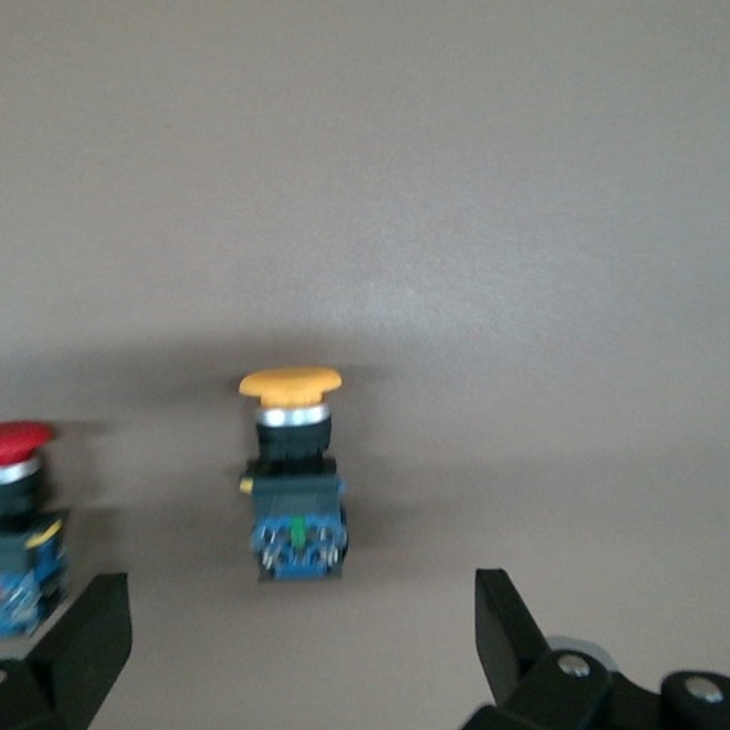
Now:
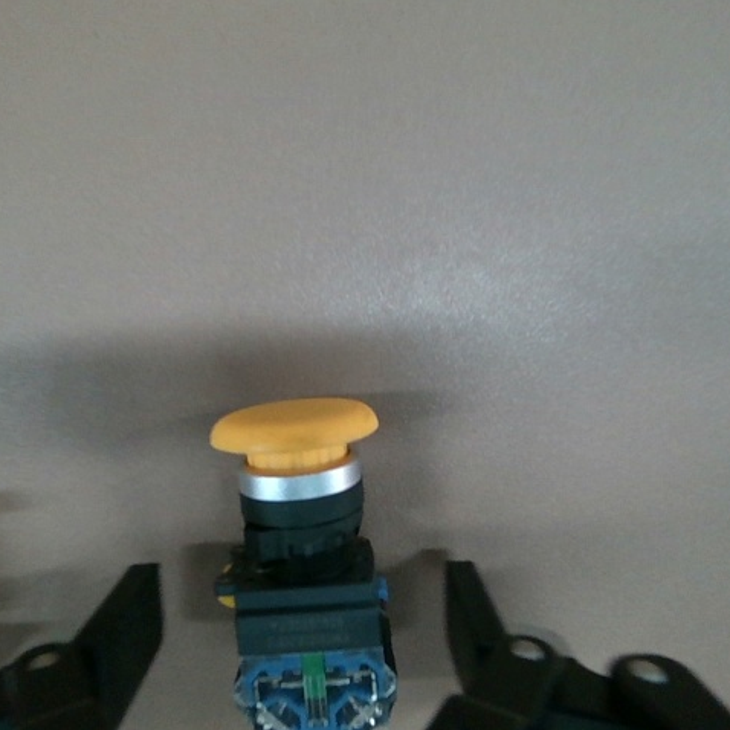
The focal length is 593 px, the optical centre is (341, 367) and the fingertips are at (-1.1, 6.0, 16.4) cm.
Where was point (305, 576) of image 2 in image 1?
[294, 469]
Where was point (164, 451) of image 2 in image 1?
[206, 398]
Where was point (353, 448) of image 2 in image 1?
[326, 396]
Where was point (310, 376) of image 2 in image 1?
[300, 353]
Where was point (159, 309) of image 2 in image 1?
[202, 306]
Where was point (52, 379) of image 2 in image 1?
[131, 352]
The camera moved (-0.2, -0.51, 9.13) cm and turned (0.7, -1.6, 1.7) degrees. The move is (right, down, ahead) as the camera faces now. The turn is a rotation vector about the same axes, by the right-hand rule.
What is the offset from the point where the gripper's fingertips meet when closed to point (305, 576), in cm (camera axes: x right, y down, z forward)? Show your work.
In image 1: (294, 469)
Lens distortion: small
Without the rotation = (294, 469) rotated by (-0.7, 1.6, -1.7) degrees = (314, 477)
Shift in y = 477 − 576 = -99 px
Pixels from centre = 477 − 367 = 110 px
Depth = (focal length × move down − pixels from centre × move ahead) / shift = (593 × (-0.51) − 110 × 9.13) / (-99) = (-302.43 − 1004.3) / (-99) = -1306.73 / (-99) = 13.2 cm
Right of the camera = (x − centre x) × depth / focal length = (305 − 341) × 13.2 / 593 = -0.8 cm
Down from the camera = (y − centre y) × depth / focal length = (576 − 367) × 13.2 / 593 = 4.7 cm
From the fingertips = (right, down, depth) − fingertips = (-0.8, 4.7, 13.2) − (-1.1, 6.0, 16.4) = (0.3, -1.3, -3.2) cm
Is that point where the fingertips would close? maybe
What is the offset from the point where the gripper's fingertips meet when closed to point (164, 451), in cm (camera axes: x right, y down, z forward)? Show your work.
In image 1: (206, 398)
Lens distortion: small
Without the rotation = (206, 398) rotated by (-0.7, 1.6, -1.7) degrees = (224, 409)
Shift in x = 224 − 164 = 60 px
Pixels from centre = 224 − 341 = -117 px
Depth = (focal length × move right − pixels from centre × move ahead) / shift = (593 × (-0.2) − (-117) × 9.13) / 60 = (-118.6 − (-1068.21)) / 60 = 949.61 / 60 = 15.8 cm
Right of the camera = (x − centre x) × depth / focal length = (164 − 341) × 15.8 / 593 = -4.7 cm
Down from the camera = (y − centre y) × depth / focal length = (451 − 367) × 15.8 / 593 = 2.2 cm
From the fingertips = (right, down, depth) − fingertips = (-4.7, 2.2, 15.8) − (-1.1, 6.0, 16.4) = (-3.6, -3.8, -0.6) cm
Is that point where the fingertips would close? no
